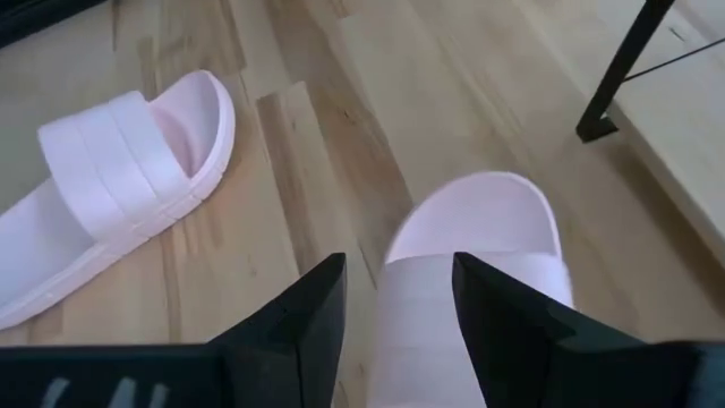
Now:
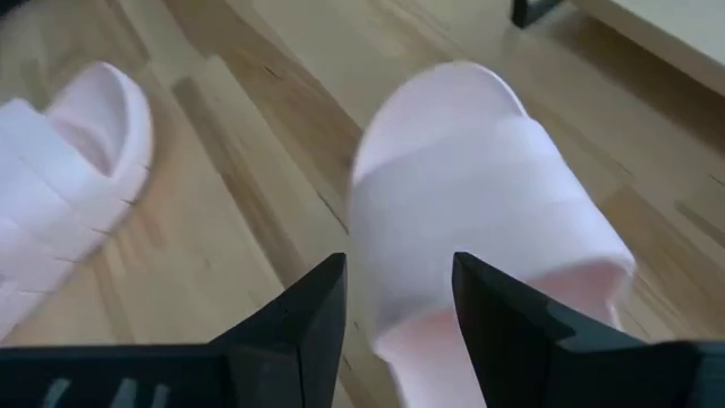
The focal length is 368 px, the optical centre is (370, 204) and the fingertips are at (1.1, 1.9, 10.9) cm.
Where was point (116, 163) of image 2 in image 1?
[199, 167]
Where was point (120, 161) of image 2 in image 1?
[203, 166]
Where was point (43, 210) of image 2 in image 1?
[137, 197]
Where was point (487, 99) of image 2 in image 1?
[527, 220]
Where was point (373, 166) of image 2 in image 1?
[407, 255]
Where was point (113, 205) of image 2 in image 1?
[189, 201]
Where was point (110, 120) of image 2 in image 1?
[203, 125]
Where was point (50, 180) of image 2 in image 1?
[147, 174]
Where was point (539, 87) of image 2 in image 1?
[583, 205]
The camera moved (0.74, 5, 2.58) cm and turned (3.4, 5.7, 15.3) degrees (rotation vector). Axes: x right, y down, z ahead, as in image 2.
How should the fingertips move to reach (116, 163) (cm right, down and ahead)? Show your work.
Match in image 1: (199, 167)
Lens distortion: small
With the camera's turn undone = (199, 167) rotated by (-3.4, -5.7, -15.3) degrees = (152, 241)
Parallax in y = 241 - 163 = 78 px
Pixels from centre = 241 - 204 = 37 px
Depth = (focal length * move down - pixels from centre * move ahead) / parallax = (368 * 5 - 37 * 2.58) / 78 = (1840 - 95.46) / 78 = 1744.54 / 78 = 22.4 cm
Right of the camera ≈ -15.7 cm
Down from the camera ≈ -2.5 cm
Offset = (right, down, depth) - fingertips = (-15.7, -2.5, 22.4) - (1.1, 1.9, 10.9) = (-16.8, -4.4, 11.5) cm
Is that point where the fingertips would close? no
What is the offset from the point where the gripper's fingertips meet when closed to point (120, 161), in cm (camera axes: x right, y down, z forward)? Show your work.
Match in image 1: (203, 166)
Lens distortion: small
With the camera's turn undone = (203, 166) rotated by (-3.4, -5.7, -15.3) degrees = (156, 239)
Parallax in y = 239 - 161 = 78 px
Pixels from centre = 239 - 204 = 35 px
Depth = (focal length * move down - pixels from centre * move ahead) / parallax = (368 * 5 - 35 * 2.58) / 78 = (1840 - 90.3) / 78 = 1749.7 / 78 = 22.4 cm
Right of the camera ≈ -15.4 cm
Down from the camera ≈ -2.6 cm
Offset = (right, down, depth) - fingertips = (-15.4, -2.6, 22.4) - (1.1, 1.9, 10.9) = (-16.5, -4.5, 11.5) cm
Is that point where the fingertips would close? no
